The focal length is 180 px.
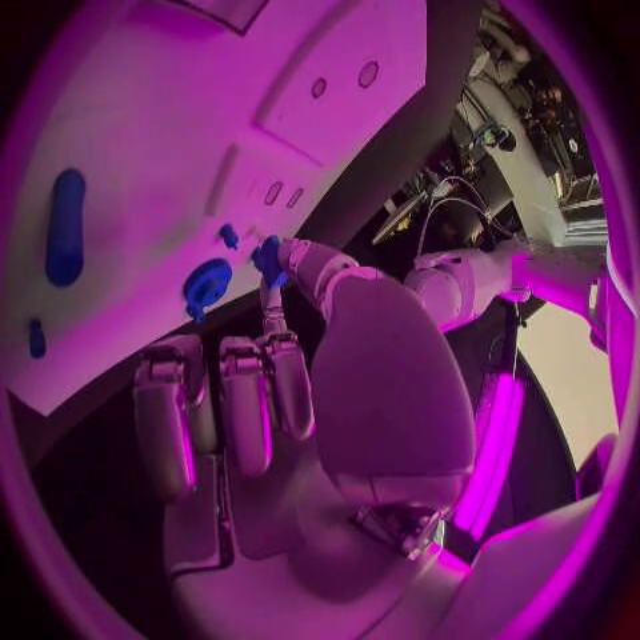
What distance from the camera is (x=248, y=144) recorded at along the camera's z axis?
0.319ft

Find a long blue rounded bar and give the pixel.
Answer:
(63,227)

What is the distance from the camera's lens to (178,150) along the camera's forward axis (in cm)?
6.6

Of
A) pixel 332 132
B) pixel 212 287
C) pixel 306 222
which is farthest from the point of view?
pixel 306 222

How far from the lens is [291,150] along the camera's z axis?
127 millimetres

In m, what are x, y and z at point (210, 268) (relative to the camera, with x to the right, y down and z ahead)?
(-0.111, -0.043, 0.168)

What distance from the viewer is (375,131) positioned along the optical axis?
0.555 ft

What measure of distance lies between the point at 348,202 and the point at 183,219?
302 mm

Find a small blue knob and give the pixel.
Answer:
(230,236)

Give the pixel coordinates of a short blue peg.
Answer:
(36,339)

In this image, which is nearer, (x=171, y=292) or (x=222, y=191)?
(x=222, y=191)

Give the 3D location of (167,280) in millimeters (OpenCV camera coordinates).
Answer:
(-141, -30, 136)

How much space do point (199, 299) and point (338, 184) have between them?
0.226 meters

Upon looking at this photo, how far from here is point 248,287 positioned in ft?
1.031

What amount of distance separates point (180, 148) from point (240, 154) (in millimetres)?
42

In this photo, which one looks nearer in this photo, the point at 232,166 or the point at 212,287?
the point at 232,166

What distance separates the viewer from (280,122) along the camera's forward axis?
94 millimetres

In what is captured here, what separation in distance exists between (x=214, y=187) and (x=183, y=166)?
32 mm

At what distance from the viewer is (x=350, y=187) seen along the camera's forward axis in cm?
27.2

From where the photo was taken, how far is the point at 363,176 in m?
0.268
